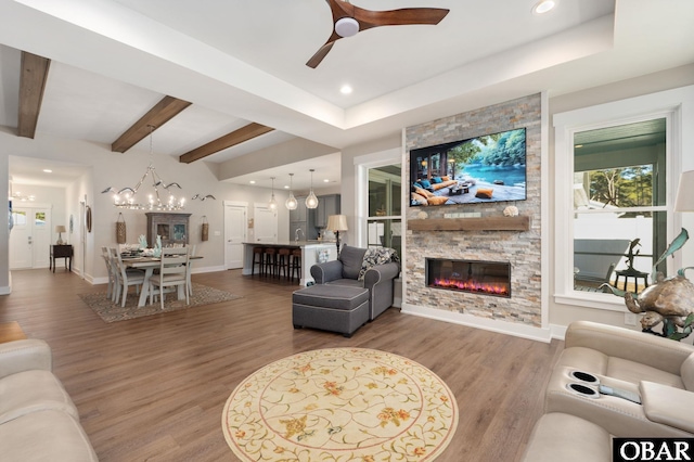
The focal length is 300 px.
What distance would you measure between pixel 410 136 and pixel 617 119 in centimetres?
233

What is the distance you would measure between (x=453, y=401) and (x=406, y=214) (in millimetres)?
2840

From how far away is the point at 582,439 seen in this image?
105 centimetres

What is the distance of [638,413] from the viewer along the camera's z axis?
109cm

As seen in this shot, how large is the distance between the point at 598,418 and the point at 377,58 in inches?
134

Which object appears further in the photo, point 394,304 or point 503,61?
point 394,304

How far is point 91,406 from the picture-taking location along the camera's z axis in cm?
214

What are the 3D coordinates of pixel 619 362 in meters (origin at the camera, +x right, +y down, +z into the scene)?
(1.61, 0.78, 1.79)

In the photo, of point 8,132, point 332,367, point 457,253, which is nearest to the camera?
point 332,367

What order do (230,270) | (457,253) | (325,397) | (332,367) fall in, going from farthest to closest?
(230,270), (457,253), (332,367), (325,397)

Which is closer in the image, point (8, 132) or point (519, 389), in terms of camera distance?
point (519, 389)

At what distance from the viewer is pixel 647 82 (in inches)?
119

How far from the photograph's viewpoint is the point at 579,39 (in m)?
2.78

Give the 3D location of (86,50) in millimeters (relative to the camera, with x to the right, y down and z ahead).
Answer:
(-2259, -1564, 2633)

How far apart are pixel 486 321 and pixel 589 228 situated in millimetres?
1581

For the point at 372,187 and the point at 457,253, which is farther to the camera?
the point at 372,187

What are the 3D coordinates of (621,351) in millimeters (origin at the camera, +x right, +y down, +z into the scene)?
(1686, 742, 1864)

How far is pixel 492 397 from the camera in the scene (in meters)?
2.26

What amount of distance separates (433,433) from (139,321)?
161 inches

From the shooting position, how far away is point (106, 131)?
633 centimetres

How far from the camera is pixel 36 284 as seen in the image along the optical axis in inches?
273

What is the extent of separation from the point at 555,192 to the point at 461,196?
1025mm

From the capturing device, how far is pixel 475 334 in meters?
3.62
